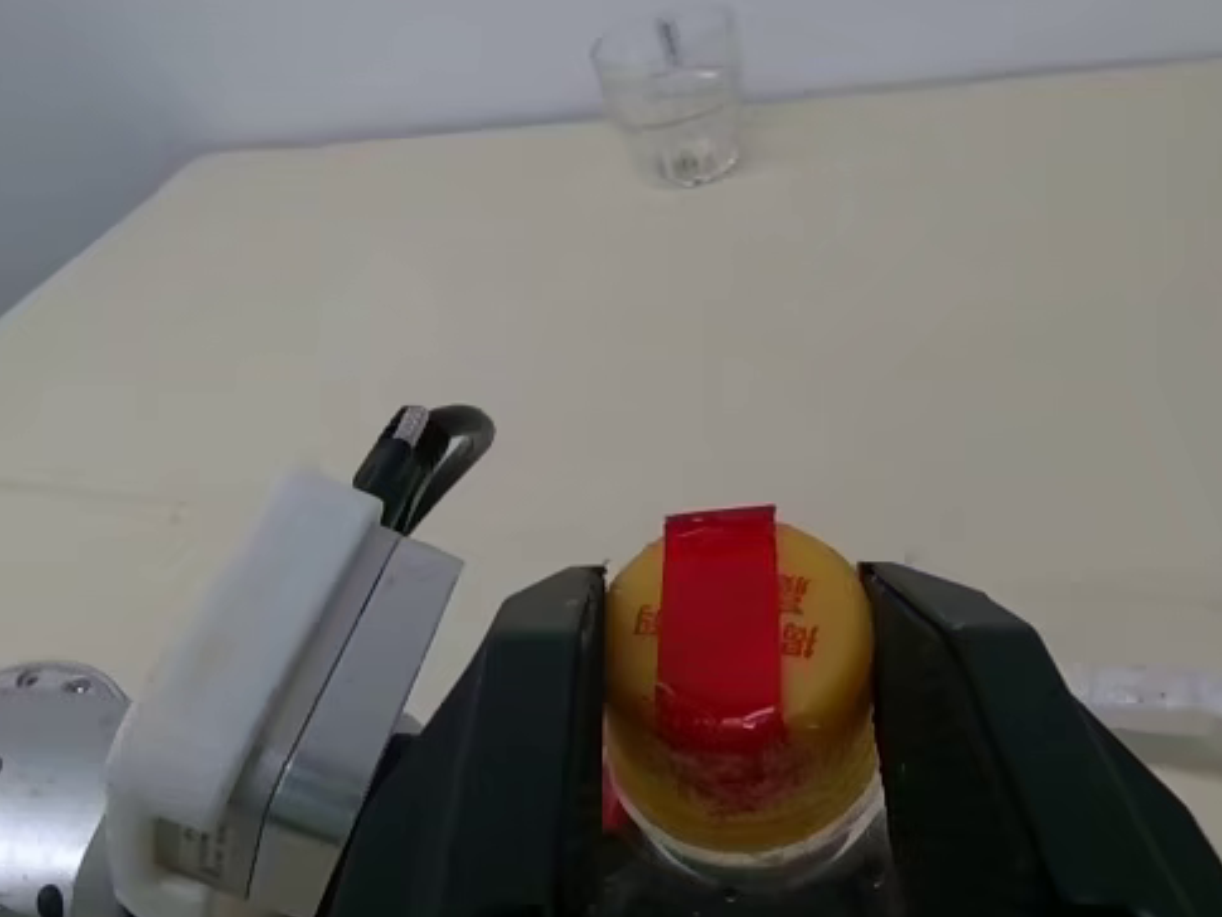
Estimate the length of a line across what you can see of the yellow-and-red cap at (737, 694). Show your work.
True size ≈ 3.4 cm
Opposite edges: (731, 511), (744, 853)
Size in the image = √((744 - 731)² + (853 - 511)²) = 342 px
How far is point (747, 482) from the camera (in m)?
0.390
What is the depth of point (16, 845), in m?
0.169
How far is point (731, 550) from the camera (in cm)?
9.7
